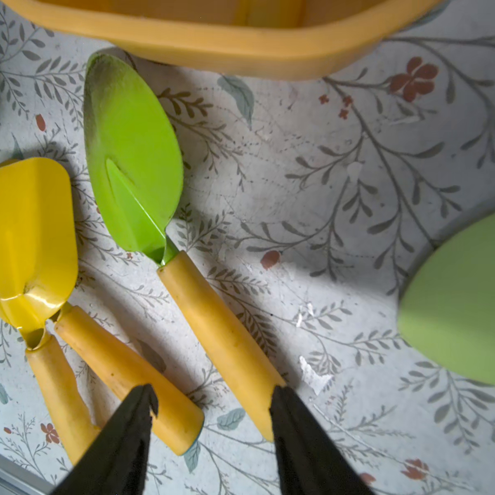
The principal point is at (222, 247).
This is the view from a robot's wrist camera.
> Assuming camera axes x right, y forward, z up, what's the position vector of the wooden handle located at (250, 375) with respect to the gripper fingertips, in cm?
(1.7, 4.1, -1.0)
